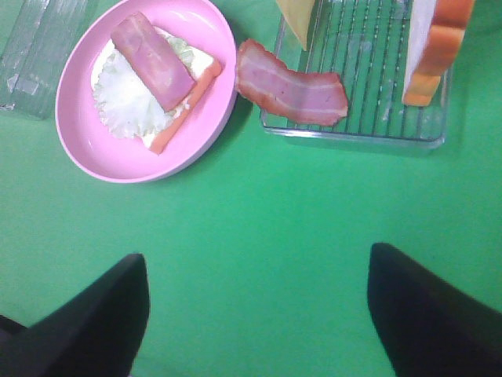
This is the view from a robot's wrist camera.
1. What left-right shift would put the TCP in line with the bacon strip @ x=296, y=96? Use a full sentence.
The off-center distance of the bacon strip @ x=296, y=96 from the gripper centerline is 44 mm to the right.
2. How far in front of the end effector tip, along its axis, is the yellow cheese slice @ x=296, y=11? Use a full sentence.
To be level with the yellow cheese slice @ x=296, y=11, the gripper must still advance 294 mm.
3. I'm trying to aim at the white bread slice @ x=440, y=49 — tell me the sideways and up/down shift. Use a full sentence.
To line the gripper up with the white bread slice @ x=440, y=49, it should move 95 mm to the right and 60 mm up.
